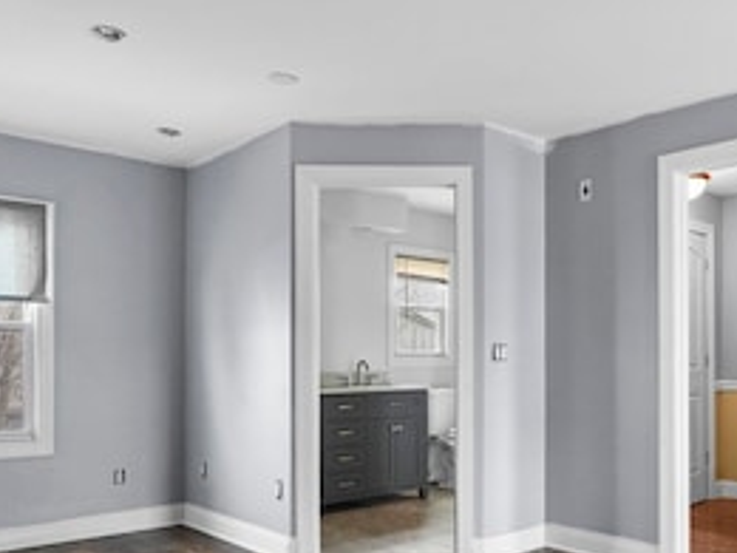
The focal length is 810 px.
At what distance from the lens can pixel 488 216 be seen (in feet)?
15.3

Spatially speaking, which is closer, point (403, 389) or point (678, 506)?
point (678, 506)

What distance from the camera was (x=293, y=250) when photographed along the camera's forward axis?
4.83 m

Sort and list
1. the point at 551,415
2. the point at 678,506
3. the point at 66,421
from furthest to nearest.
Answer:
the point at 66,421, the point at 551,415, the point at 678,506

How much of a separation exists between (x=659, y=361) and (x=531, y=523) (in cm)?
130

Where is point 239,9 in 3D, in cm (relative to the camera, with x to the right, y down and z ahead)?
(-46, -101, 340)

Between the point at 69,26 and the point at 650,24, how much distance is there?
237 centimetres

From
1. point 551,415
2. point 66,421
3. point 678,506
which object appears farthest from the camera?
point 66,421

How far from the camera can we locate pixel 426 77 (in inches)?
158

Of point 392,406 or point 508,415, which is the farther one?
point 392,406

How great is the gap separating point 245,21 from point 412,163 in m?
1.51

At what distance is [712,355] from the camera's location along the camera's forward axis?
644 centimetres

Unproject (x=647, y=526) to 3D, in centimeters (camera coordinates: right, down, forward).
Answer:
(153, 137, 412)

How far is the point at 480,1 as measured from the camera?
3.14m

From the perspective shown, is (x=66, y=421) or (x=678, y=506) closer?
(x=678, y=506)

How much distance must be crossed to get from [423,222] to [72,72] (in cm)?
396

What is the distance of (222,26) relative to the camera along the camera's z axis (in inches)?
141

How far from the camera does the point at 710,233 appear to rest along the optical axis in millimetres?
6489

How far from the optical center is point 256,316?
17.0 feet

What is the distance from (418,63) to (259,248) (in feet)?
5.87

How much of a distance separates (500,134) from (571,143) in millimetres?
448

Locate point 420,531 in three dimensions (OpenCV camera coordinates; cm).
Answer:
(37, 173, 535)

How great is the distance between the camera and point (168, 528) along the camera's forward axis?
5786 mm
